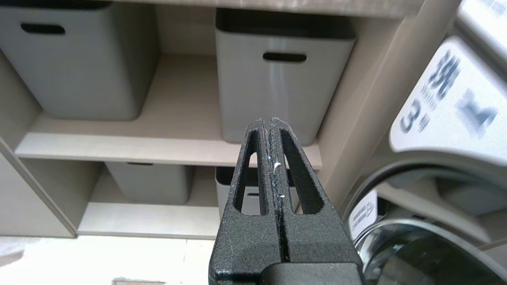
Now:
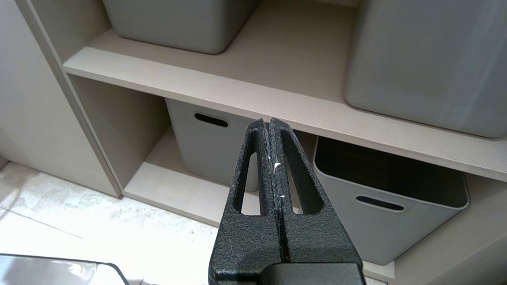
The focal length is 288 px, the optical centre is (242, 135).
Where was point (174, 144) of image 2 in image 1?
[112, 180]
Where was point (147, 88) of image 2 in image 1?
[88, 157]
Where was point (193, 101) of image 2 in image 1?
[124, 160]
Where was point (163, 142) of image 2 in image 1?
[102, 181]
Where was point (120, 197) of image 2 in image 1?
[75, 236]
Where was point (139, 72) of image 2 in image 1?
[79, 146]
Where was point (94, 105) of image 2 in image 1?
[42, 173]
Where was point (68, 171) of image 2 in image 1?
[22, 228]
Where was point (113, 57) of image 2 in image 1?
[54, 137]
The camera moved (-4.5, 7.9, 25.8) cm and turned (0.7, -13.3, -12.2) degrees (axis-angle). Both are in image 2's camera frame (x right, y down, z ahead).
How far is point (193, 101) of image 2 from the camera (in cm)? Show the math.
Same point in image 1: (124, 160)
Lens distortion: small
With the camera's turn undone = (124, 160) rotated by (-0.7, 13.3, 12.2) degrees = (193, 145)
Parallax in y = 145 − 101 = 44 px
Pixels from centre = 145 − 135 = 10 px
Depth = (focal length × move down − pixels from centre × move ahead) / parallax = (288 × 7.9 − 10 × 25.8) / 44 = (2275.2 − 258) / 44 = 2017.2 / 44 = 45.8 cm
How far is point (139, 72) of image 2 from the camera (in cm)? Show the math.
Same point in image 1: (79, 146)
Lens distortion: small
With the camera's turn undone = (79, 146) rotated by (-0.7, 13.3, 12.2) degrees = (159, 124)
Parallax in y = 124 − 72 = 52 px
Pixels from centre = 124 − 135 = -11 px
Depth = (focal length × move down − pixels from centre × move ahead) / parallax = (288 × 7.9 − (-11) × 25.8) / 52 = (2275.2 − (-283.8)) / 52 = 2559 / 52 = 49.2 cm
